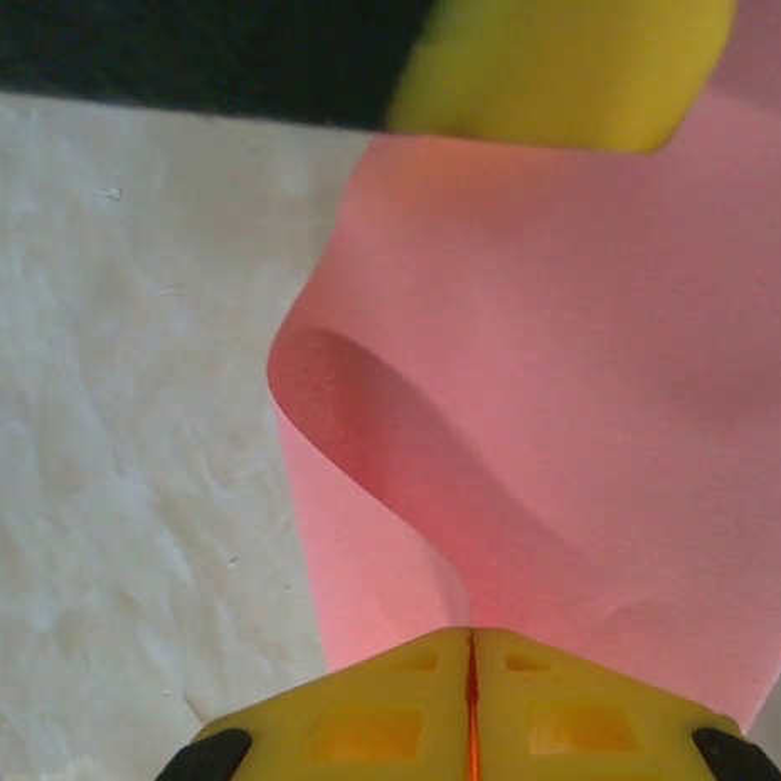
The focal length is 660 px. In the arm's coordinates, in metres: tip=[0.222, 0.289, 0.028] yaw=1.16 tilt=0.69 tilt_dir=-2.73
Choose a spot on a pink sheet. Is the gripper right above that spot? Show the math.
Pink sheet: at (601, 399)
Going straight down, the gripper lands at: (529, 626)
Error right in the image ≈ 0.012 m
Error up in the image ≈ 0.037 m
Image right, in the arm's axes = (cos(yaw), sin(yaw)) = (cos(1.16), sin(1.16)) = (0.399, 0.917)
Image up, in the arm's axes = (-sin(yaw), cos(yaw)) = (-0.917, 0.399)
Move = error right · image right + error up · image up = 0.012 · (0.399, 0.917) + 0.037 · (-0.917, 0.399) = (-0.029, 0.026) m
New position = tip + move = (0.222, 0.289) + (-0.029, 0.026) = (0.193, 0.315) m
Distance to move = √((-0.029)² + 0.026²) = 0.039 m
Lined up (within 0.02 m)? 0.039 ≥ 0.02, so no
